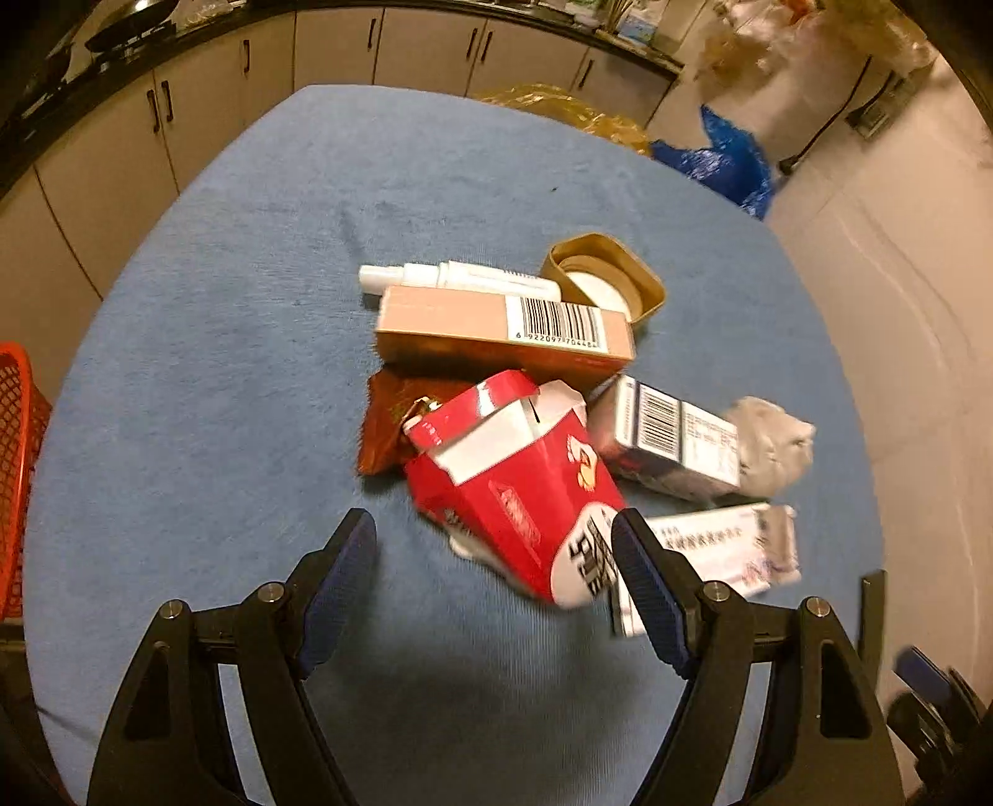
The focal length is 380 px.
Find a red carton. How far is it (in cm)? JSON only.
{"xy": [508, 469], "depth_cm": 12.6}
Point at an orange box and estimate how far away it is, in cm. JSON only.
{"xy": [432, 331], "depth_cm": 13.1}
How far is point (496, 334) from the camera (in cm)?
13.6
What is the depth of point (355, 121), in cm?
25.6
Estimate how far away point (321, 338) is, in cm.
16.4
